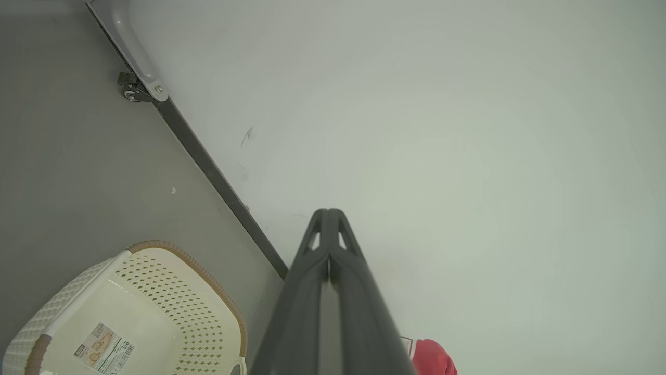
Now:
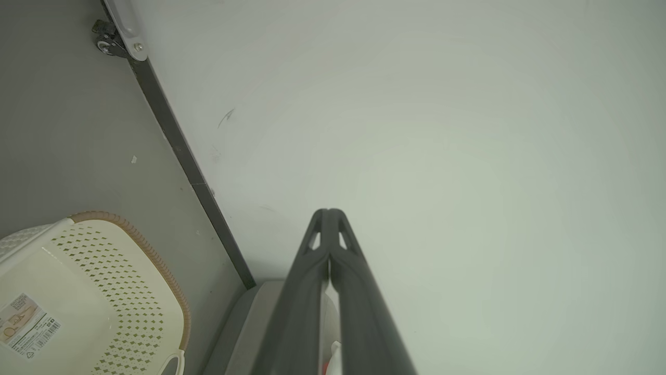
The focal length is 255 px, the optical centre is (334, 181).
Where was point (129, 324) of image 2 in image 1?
[193, 339]
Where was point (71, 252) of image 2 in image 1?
[133, 281]
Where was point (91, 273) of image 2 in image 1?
[154, 297]
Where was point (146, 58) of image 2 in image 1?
[168, 98]
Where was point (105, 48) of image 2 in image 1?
[131, 96]
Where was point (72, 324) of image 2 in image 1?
[144, 345]
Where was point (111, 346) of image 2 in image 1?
[180, 360]
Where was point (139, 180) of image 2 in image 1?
[181, 208]
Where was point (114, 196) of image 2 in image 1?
[162, 226]
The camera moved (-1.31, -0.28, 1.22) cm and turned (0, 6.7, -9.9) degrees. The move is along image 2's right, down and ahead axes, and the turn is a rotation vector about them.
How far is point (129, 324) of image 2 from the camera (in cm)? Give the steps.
In image 1: (193, 339)
Lens distortion: too large to triangulate
Estimated depth ≈ 40.9 cm
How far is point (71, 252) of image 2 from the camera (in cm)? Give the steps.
In image 1: (133, 281)
Lens distortion: too large to triangulate
Estimated depth ≈ 36.3 cm
